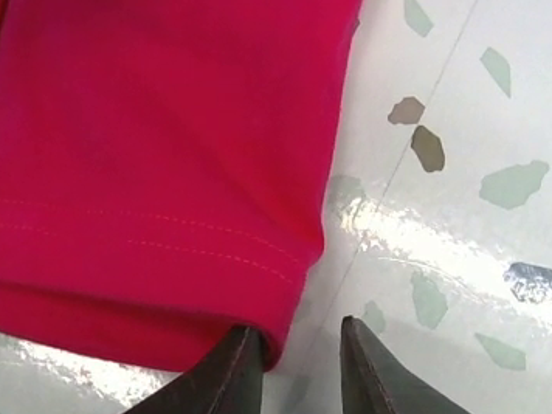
The approach-axis offset between the TCP and the red cloth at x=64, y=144 is 5.0 centimetres.
The horizontal offset in the image from the tool tip to the red cloth is 6.5 centimetres to the left.
